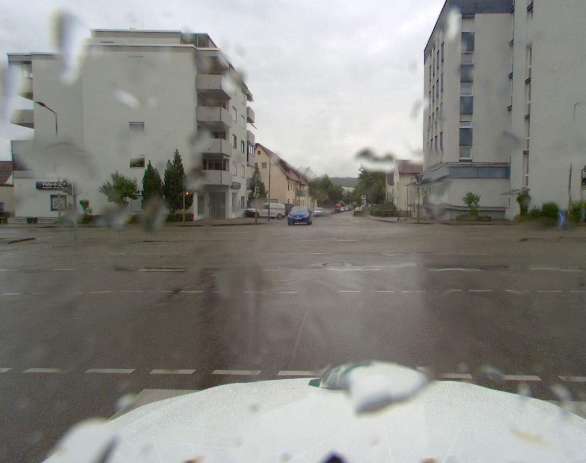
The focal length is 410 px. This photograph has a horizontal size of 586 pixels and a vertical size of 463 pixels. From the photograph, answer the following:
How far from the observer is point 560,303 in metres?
6.96

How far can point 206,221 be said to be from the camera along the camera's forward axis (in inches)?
1442

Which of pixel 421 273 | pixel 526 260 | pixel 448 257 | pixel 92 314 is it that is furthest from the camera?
pixel 448 257

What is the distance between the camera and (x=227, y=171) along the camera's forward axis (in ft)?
133

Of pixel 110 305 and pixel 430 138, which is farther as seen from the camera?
pixel 430 138

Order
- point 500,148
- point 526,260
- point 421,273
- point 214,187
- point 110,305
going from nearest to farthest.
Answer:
point 110,305 < point 421,273 < point 526,260 < point 500,148 < point 214,187

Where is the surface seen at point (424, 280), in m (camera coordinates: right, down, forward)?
(3.27, 1.19, 9.96)

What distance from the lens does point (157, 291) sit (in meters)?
9.65

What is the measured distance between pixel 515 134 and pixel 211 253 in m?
28.6

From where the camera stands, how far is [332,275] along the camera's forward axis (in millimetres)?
11363

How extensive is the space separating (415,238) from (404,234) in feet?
5.60

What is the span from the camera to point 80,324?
22.4ft

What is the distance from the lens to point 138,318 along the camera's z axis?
23.4 ft

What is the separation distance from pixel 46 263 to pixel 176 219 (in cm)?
1929

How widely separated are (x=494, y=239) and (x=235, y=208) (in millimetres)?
30052

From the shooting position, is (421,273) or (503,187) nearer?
(421,273)

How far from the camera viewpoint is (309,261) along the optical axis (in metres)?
14.0

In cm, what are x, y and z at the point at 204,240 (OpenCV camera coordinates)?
(-438, 41, 2186)

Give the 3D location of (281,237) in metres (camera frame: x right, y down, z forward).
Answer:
(-0.46, 0.31, 21.82)

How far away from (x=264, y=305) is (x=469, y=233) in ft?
58.8

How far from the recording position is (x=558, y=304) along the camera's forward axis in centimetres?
687

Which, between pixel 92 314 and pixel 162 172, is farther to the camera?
pixel 162 172

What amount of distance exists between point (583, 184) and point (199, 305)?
2863cm
